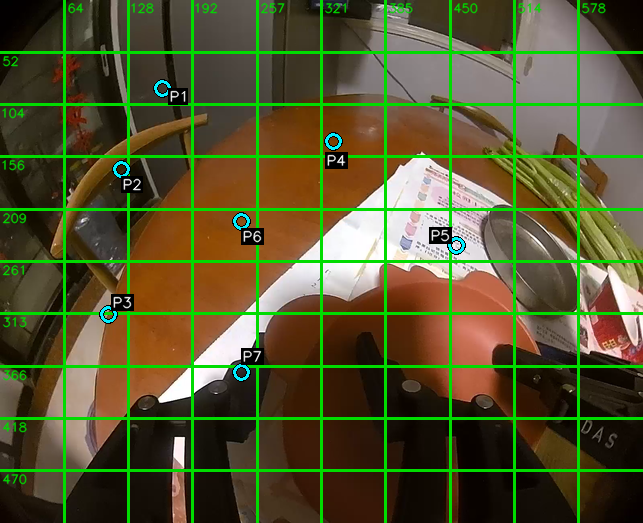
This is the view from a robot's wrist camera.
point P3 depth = 13 centimetres
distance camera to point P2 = 39 centimetres
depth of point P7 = 9 centimetres
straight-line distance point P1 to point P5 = 118 centimetres
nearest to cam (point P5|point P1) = point P5
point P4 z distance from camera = 29 centimetres
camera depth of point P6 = 19 centimetres
